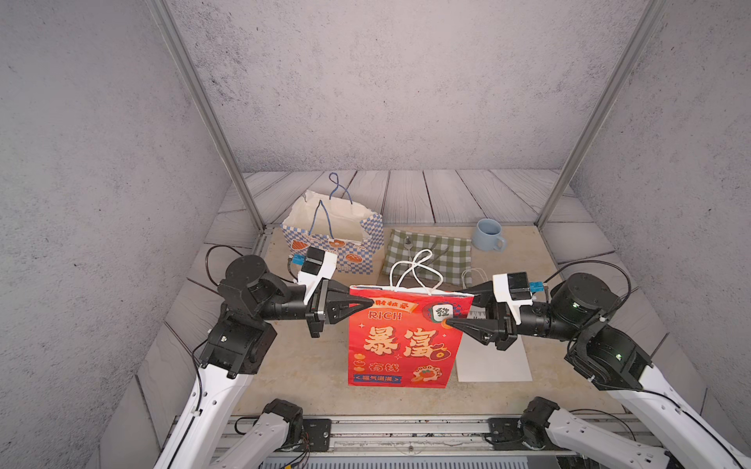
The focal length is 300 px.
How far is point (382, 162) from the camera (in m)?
1.058
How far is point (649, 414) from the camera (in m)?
0.408
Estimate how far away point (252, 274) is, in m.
0.424
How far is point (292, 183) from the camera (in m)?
1.122
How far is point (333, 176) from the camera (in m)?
0.866
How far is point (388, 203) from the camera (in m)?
1.193
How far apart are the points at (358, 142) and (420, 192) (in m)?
0.309
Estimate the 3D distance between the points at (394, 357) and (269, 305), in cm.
25.5
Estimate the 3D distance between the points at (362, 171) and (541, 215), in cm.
75.8
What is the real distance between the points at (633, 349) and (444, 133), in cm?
77.4
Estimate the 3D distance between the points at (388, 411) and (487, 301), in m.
0.471
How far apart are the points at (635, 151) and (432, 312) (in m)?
0.750
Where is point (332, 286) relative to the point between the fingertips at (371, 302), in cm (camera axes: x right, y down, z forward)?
-6.4, -2.8, -1.3
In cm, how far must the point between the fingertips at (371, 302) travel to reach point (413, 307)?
7.3
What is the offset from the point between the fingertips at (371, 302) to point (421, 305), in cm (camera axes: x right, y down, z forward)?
8.6, 0.7, 0.5
